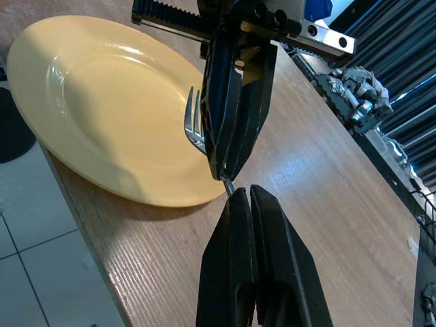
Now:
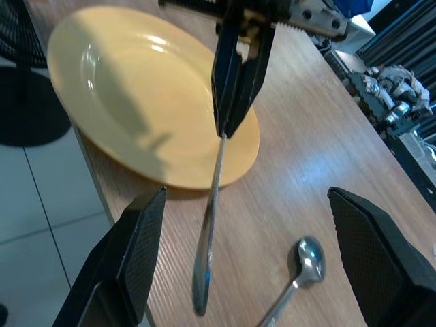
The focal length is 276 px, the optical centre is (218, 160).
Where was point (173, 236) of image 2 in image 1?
[161, 259]
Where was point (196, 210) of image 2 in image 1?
[184, 229]
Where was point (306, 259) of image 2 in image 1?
hidden
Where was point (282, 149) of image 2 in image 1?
[263, 156]
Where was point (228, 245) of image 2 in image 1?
hidden
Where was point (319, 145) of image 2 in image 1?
[297, 149]
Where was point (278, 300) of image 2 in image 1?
hidden
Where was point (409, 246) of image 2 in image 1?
on the gripper
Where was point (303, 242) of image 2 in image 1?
hidden
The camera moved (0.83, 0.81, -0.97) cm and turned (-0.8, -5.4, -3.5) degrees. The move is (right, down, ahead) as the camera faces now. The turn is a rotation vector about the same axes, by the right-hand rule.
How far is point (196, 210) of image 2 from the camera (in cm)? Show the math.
Same point in image 1: (184, 229)
Lens distortion: small
With the camera's turn undone = (184, 229) rotated by (0.8, 5.4, 3.5) degrees = (206, 223)
Shift in y = 223 - 210 = 13 px
Pixels from centre = 223 - 160 = 63 px
Depth = (focal length * move down - pixels from centre * move ahead) / shift = (276 * 0.81 - 63 * (-0.97)) / 13 = (223.56 - (-61.11)) / 13 = 284.67 / 13 = 21.9 cm
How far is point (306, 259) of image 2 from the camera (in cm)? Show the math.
Same point in image 1: hidden, so can't triangulate
Estimated depth ~ 25.9 cm
